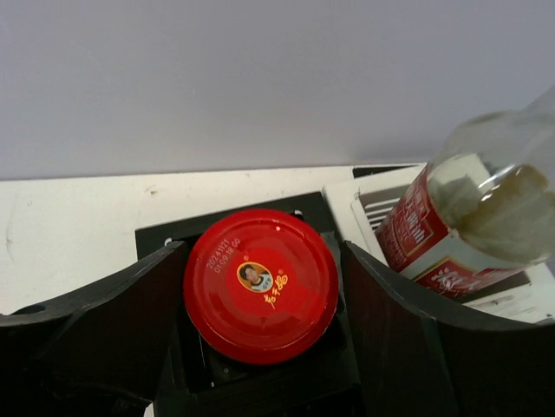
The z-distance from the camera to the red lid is 0.13 meters.
